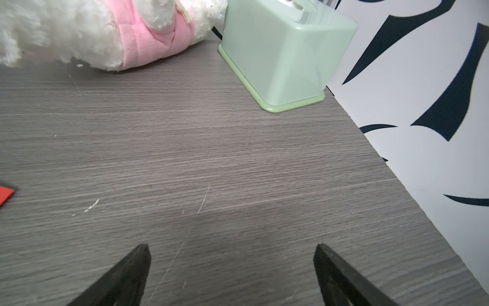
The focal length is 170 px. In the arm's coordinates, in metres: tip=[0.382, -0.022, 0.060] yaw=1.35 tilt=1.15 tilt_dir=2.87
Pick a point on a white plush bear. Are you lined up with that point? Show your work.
White plush bear: pixel (118, 34)
Where the gripper would land if lowered straight down: (229, 266)
Offset right in the image: about -0.136 m
Offset up in the image: about 0.193 m
Image right, in the arm's axes = (cos(yaw), sin(yaw)) = (cos(1.35), sin(1.35)) = (0.219, 0.976)
Image up, in the arm's axes = (-sin(yaw), cos(yaw)) = (-0.976, 0.219)
Move = offset right * image right + offset up * image up = -0.136 * (0.219, 0.976) + 0.193 * (-0.976, 0.219) = (-0.218, -0.090) m
Goal = tip + move = (0.382, -0.022) + (-0.218, -0.090) = (0.164, -0.112) m
Distance to move = sqrt((-0.218)^2 + (-0.090)^2) = 0.236 m
Lined up (within 0.02 m)? 0.236 >= 0.02, so no
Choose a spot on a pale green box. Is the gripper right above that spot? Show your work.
Pale green box: pixel (286, 39)
Where the gripper would land if lowered straight down: (229, 266)
Offset right in the image: about 0.054 m
Offset up in the image: about 0.205 m
Image right, in the arm's axes = (cos(yaw), sin(yaw)) = (cos(1.35), sin(1.35)) = (0.219, 0.976)
Image up, in the arm's axes = (-sin(yaw), cos(yaw)) = (-0.976, 0.219)
Move = offset right * image right + offset up * image up = 0.054 * (0.219, 0.976) + 0.205 * (-0.976, 0.219) = (-0.188, 0.098) m
Goal = tip + move = (0.382, -0.022) + (-0.188, 0.098) = (0.194, 0.076) m
Distance to move = sqrt((-0.188)^2 + 0.098^2) = 0.212 m
Lined up (within 0.02 m)? 0.212 >= 0.02, so no
